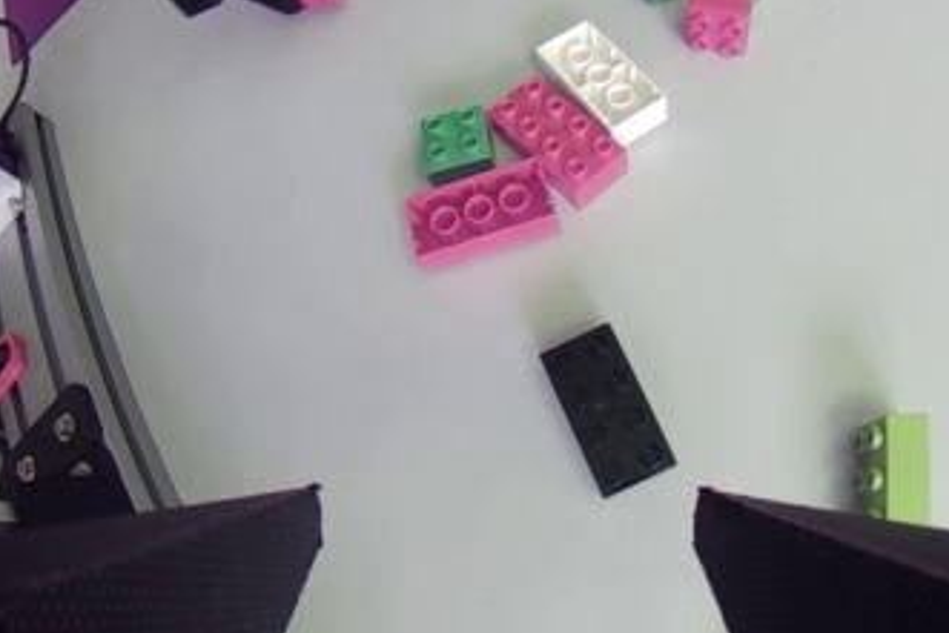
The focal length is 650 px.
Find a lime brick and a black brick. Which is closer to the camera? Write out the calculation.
Lime brick: at (895, 462), depth ≈ 21.0 cm
Black brick: at (609, 408), depth ≈ 25.0 cm
Compare the depths: 21.0 < 25.0
Closer to the camera: lime brick
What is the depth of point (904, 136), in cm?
27.3
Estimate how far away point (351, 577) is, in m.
0.269
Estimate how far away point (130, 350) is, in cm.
32.6
